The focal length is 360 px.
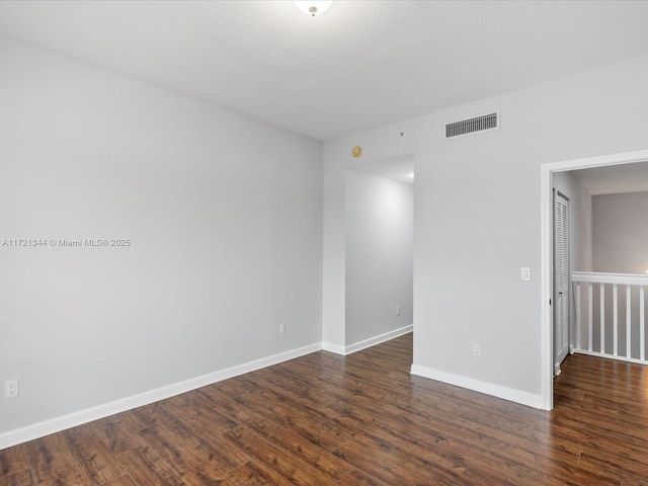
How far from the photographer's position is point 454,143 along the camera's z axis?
12.7 feet

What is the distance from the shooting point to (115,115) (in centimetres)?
313

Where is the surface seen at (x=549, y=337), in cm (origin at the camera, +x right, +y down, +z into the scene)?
(201, 85, 322)

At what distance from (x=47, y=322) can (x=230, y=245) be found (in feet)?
5.68

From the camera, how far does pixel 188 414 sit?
3088 mm

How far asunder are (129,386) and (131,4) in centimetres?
296

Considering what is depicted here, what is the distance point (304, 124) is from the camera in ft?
14.5

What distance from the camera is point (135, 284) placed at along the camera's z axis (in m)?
3.24

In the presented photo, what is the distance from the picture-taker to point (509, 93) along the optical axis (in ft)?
11.4

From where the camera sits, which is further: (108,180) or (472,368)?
(472,368)

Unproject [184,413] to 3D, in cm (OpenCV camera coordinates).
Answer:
(-120, 147, 311)

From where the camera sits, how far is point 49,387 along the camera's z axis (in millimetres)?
2770

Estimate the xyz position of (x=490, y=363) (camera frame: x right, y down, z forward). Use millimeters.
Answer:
(1650, 1199, 3570)

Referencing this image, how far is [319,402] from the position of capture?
10.9 ft

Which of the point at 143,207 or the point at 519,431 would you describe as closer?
the point at 519,431

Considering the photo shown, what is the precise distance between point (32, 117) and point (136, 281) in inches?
58.4

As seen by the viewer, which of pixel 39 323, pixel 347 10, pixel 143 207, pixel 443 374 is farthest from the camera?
pixel 443 374

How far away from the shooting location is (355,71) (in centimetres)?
308

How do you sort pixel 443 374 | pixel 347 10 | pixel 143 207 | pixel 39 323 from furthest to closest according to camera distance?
1. pixel 443 374
2. pixel 143 207
3. pixel 39 323
4. pixel 347 10

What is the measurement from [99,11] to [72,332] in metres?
2.35

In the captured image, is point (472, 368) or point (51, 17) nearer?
point (51, 17)

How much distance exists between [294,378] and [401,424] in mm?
1412

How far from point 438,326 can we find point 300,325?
70.5 inches
